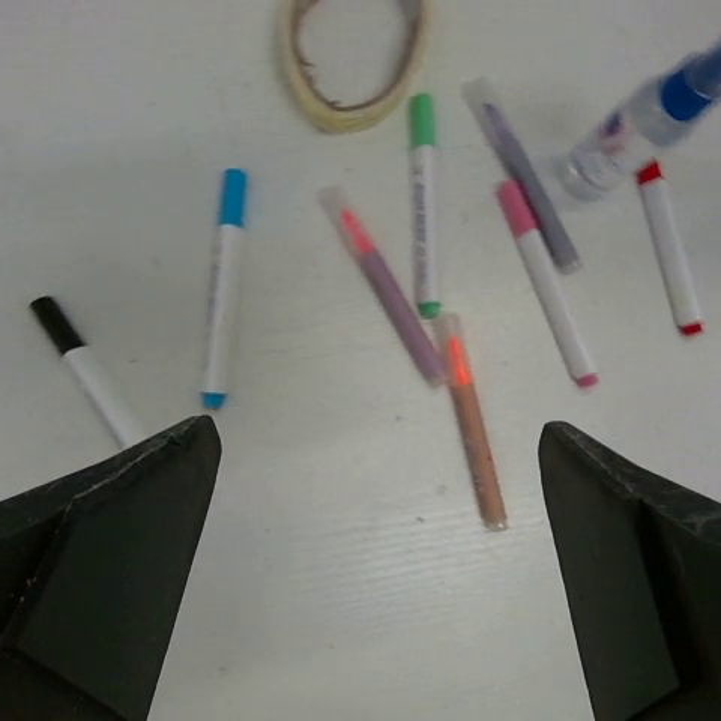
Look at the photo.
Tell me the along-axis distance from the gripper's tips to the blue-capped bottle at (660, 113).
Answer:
Around 16.7 centimeters.
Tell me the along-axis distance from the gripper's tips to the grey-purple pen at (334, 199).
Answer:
Around 19.0 centimeters.
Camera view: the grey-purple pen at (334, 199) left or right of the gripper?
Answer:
Left.
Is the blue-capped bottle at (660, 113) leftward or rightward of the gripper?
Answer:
Right.
